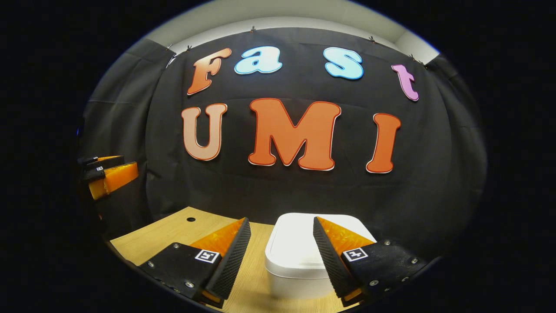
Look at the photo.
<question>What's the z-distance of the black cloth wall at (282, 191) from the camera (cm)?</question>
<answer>59.6 centimetres</answer>
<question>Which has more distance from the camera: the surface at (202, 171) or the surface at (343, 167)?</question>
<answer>the surface at (202, 171)</answer>
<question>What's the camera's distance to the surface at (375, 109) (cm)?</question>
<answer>45.2 centimetres</answer>
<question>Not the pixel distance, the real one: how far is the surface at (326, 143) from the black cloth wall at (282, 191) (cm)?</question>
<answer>29.6 centimetres</answer>
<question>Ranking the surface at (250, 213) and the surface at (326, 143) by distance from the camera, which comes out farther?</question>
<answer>the surface at (250, 213)</answer>
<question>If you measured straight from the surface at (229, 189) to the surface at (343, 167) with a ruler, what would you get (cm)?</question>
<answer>53.8 centimetres</answer>
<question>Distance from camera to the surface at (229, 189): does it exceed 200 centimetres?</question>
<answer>no</answer>
